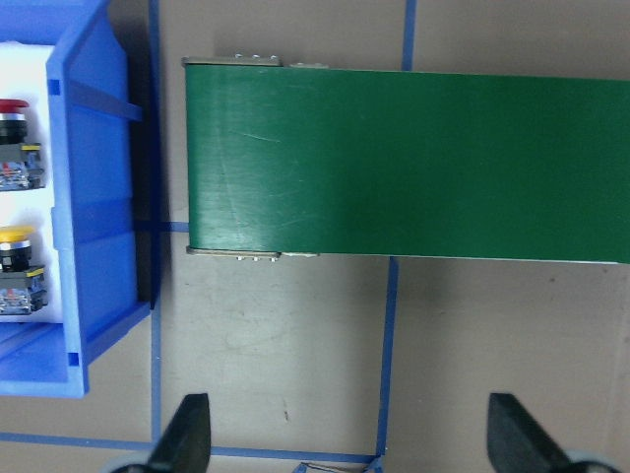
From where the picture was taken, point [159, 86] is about 17 inches away.
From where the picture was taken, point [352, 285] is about 18 inches away.
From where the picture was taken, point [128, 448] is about 19 inches away.
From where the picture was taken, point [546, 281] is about 18 inches away.
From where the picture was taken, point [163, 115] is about 17 inches away.
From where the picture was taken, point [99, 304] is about 15 inches away.
